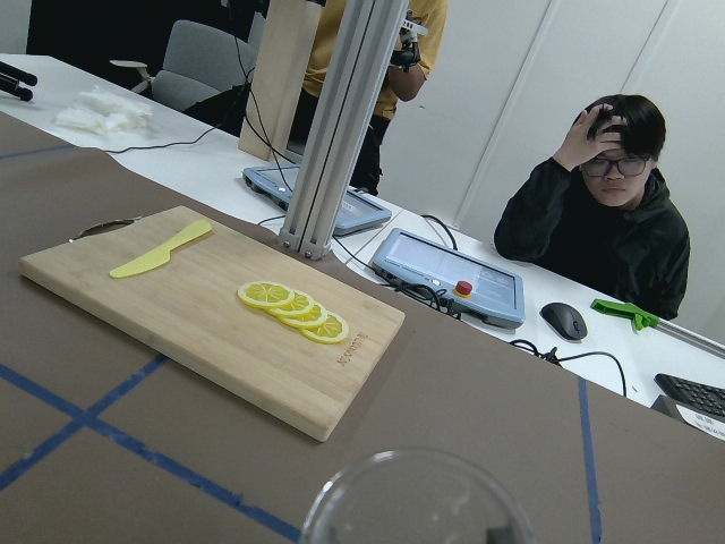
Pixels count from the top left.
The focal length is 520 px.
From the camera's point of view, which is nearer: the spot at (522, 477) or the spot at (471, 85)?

spot at (522, 477)

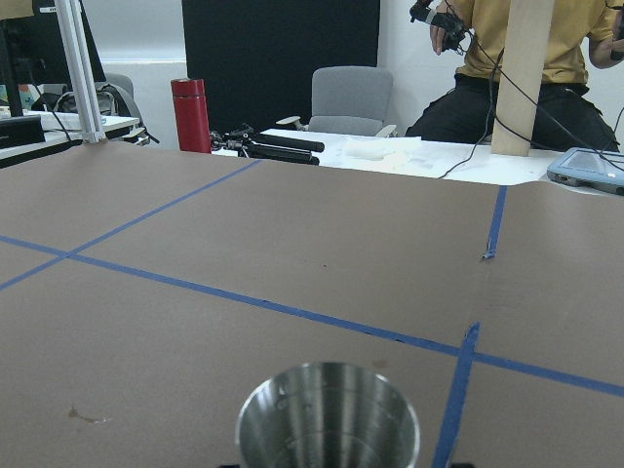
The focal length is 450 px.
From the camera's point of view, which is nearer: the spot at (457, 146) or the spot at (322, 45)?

spot at (457, 146)

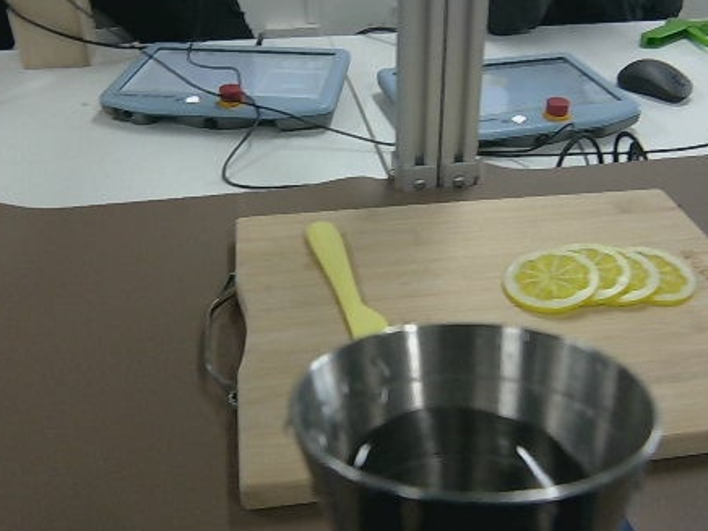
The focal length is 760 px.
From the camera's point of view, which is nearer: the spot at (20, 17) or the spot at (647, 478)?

spot at (647, 478)

